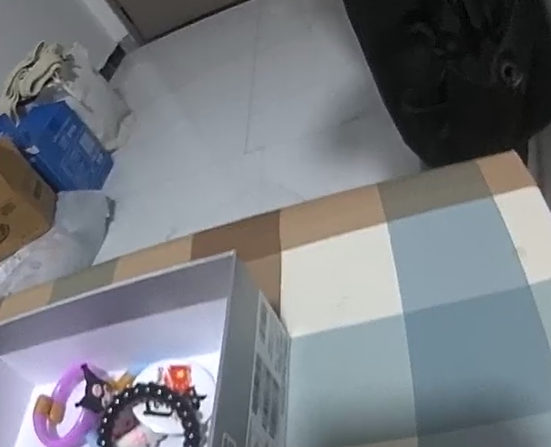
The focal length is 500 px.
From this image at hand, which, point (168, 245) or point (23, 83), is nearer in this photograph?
point (168, 245)

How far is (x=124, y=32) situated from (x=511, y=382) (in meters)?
2.63

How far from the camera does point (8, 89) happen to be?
1.35 meters

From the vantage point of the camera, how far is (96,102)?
1528 millimetres

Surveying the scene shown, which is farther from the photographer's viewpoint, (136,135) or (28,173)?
(136,135)

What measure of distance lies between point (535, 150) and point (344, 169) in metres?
0.54

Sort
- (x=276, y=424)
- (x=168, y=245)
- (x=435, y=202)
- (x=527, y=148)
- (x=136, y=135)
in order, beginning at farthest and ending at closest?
(x=136, y=135)
(x=527, y=148)
(x=168, y=245)
(x=435, y=202)
(x=276, y=424)

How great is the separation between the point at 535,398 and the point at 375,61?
1.180 ft

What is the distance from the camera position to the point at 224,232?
0.33m

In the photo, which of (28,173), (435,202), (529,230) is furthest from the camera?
(28,173)

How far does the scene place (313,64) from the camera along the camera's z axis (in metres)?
1.49

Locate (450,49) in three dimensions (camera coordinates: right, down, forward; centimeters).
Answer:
(14.7, -14.8, 37.8)

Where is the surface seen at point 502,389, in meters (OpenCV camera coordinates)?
(0.096, 0.060, 0.181)

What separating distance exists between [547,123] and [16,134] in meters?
1.21

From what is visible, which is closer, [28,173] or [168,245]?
[168,245]

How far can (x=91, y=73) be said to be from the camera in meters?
1.53

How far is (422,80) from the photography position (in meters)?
0.42

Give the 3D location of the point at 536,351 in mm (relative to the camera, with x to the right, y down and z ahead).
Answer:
(113, 45, 187)

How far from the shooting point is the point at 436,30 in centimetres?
37.3

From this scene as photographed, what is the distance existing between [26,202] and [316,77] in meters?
0.86

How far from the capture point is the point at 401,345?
0.22 metres

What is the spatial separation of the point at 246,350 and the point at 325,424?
52mm

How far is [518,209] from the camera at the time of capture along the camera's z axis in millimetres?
246
